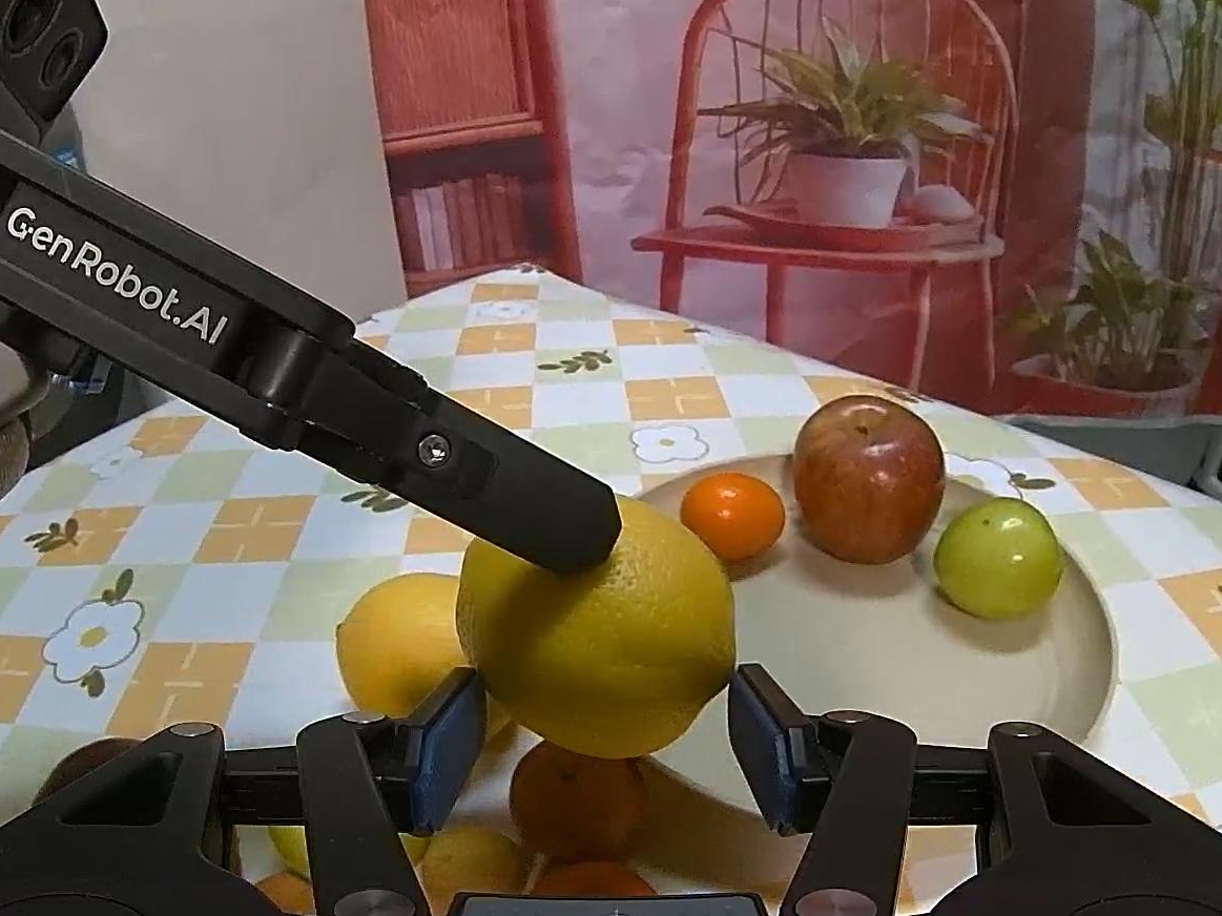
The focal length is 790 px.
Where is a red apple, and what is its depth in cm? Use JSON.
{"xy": [867, 470], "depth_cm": 27.8}
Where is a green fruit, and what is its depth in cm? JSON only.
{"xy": [996, 556], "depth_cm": 25.5}
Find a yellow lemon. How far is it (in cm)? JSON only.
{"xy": [604, 660], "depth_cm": 13.7}
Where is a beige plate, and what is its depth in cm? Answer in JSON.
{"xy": [850, 636], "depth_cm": 27.6}
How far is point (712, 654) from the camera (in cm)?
14.4
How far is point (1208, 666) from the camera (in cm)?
24.0
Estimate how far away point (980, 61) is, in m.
0.734
